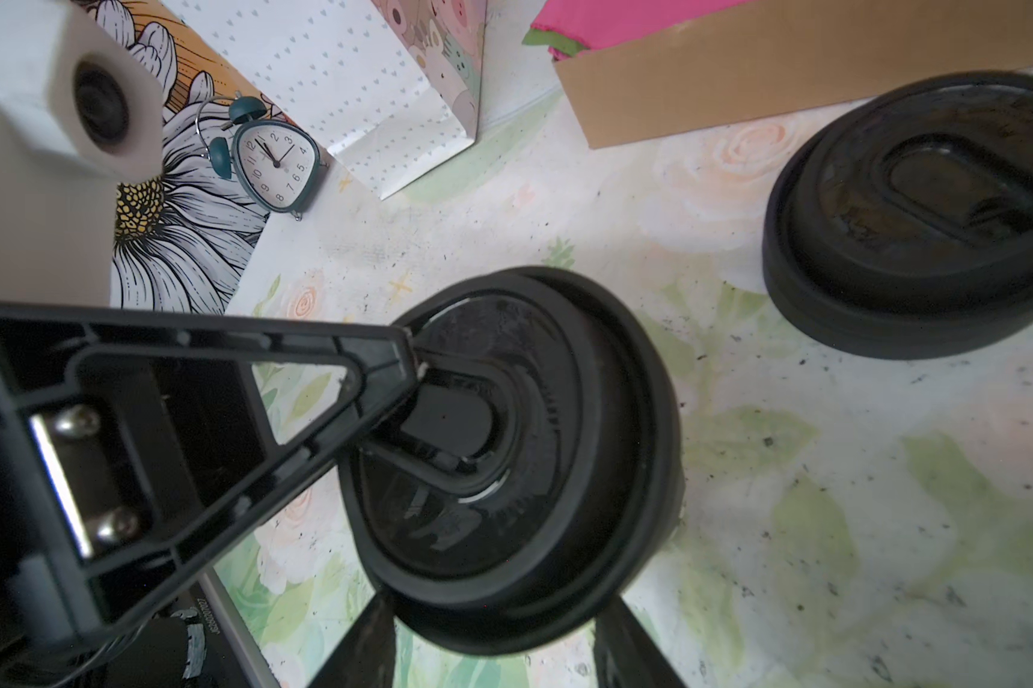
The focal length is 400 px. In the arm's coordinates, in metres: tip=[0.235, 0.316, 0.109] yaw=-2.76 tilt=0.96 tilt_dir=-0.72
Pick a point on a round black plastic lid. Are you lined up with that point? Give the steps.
Round black plastic lid: at (925, 221)
Spot straight below the gripper: (498, 607)
Offset right in the image ≈ 0.113 m
Offset up in the image ≈ 0.102 m
Image right, in the arm's axes = (cos(yaw), sin(yaw)) = (cos(-2.76), sin(-2.76)) = (-0.928, -0.372)
Image up, in the arm's axes = (-sin(yaw), cos(yaw)) = (0.372, -0.928)
Move = offset right × image right + offset up × image up = 0.113 × (-0.928, -0.372) + 0.102 × (0.372, -0.928) = (-0.067, -0.137) m
New position = tip + move = (0.235, 0.316) + (-0.067, -0.137) = (0.168, 0.179) m
Distance to move = √((-0.067)² + (-0.137)²) = 0.153 m
Lined up (within 0.02 m)? 0.153 ≥ 0.02, so no
